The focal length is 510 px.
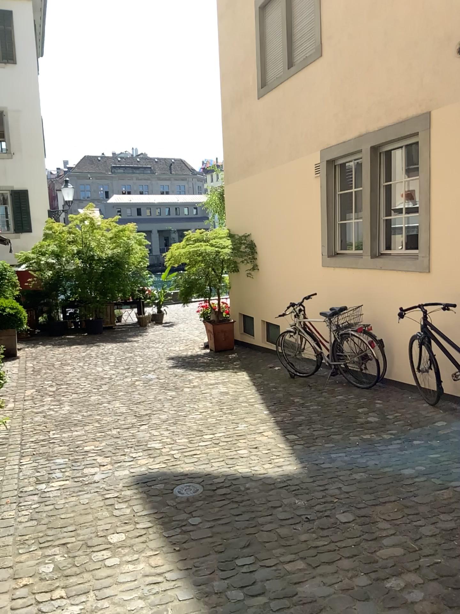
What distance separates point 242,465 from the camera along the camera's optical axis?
11.7 feet

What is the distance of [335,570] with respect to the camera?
2.28 meters

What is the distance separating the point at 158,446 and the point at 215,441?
0.45m

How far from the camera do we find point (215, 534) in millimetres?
2633

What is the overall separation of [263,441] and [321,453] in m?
0.50

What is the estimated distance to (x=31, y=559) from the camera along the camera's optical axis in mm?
2494

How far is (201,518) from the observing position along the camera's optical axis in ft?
9.22

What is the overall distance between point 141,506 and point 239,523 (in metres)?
0.62

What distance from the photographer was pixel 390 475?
333 cm

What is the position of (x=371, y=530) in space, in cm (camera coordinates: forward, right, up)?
(262, 72, -115)

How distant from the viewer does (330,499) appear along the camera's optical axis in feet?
9.84

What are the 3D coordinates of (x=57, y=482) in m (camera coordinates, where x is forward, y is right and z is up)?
(3.42, -1.16, -1.18)

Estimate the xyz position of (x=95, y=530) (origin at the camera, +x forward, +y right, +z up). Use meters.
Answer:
(2.74, -0.72, -1.20)

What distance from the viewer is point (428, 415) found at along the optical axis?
4.64 meters

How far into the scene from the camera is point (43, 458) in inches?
152
